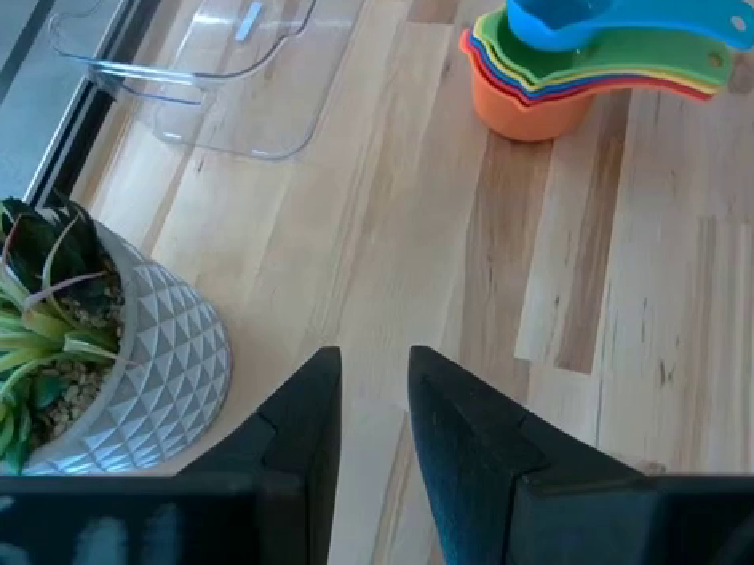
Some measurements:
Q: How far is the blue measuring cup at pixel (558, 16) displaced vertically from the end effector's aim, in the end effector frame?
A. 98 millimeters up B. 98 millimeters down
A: A
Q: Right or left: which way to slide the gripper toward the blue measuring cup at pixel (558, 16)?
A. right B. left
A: A
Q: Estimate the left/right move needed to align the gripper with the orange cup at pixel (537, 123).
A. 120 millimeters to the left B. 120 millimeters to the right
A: B
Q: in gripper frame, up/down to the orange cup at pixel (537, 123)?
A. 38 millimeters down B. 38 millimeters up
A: B
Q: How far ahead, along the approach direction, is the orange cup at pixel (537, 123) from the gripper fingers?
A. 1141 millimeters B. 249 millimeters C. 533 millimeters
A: B
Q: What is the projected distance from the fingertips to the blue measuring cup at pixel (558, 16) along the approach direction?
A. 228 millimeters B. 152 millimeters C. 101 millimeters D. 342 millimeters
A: A
